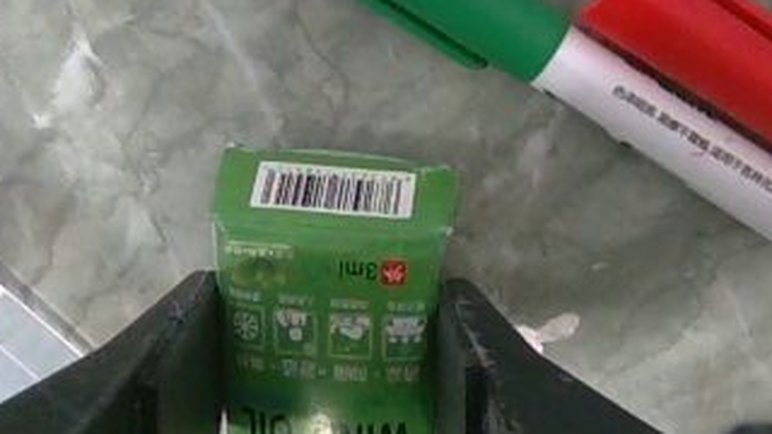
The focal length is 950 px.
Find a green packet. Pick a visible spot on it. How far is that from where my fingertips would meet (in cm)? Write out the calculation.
Where the fingertips would meet: at (348, 288), depth: about 14.9 cm
Green packet: at (331, 237), depth: about 13.0 cm
Ahead = object depth - fingertip depth = 13.0 - 14.9 = -1.9 cm
Right of the fingertips: about -0.2 cm
Down from the fingertips: about -0.9 cm
Straight-line distance = sqrt(ahead^2 + right^2 + down^2) = sqrt((-1.9)^2 + (-0.2)^2 + (-0.9)^2) = 2.1 cm
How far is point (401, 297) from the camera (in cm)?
13.3
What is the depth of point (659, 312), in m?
0.15
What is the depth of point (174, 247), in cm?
15.6
